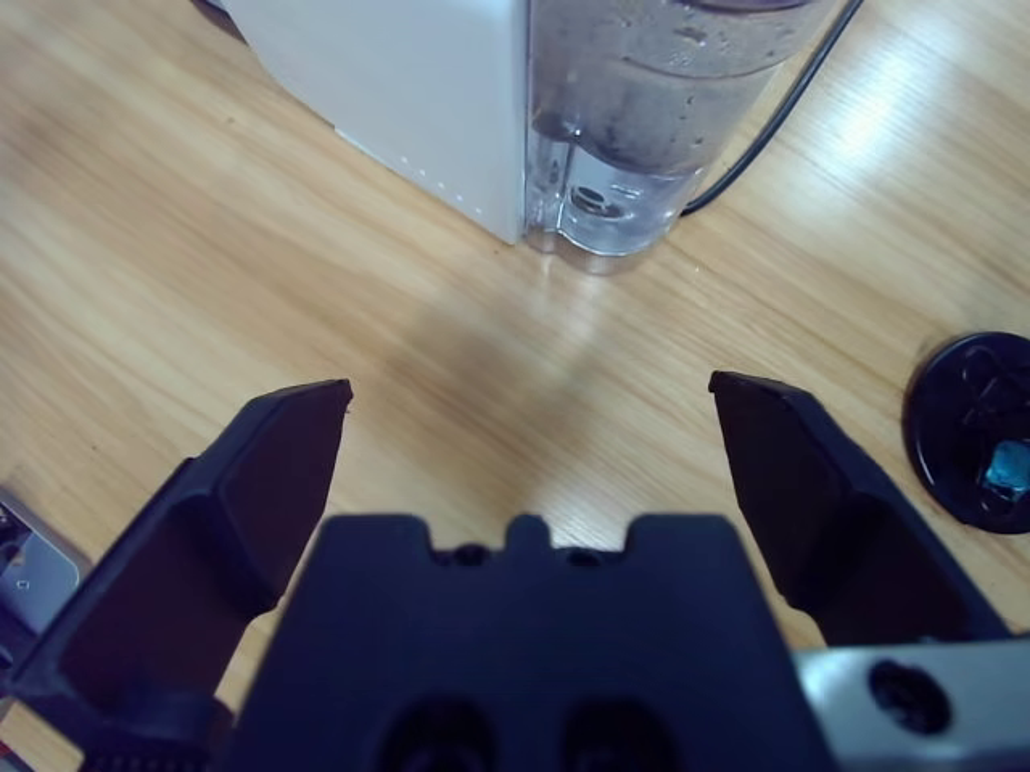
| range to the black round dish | 254 mm |
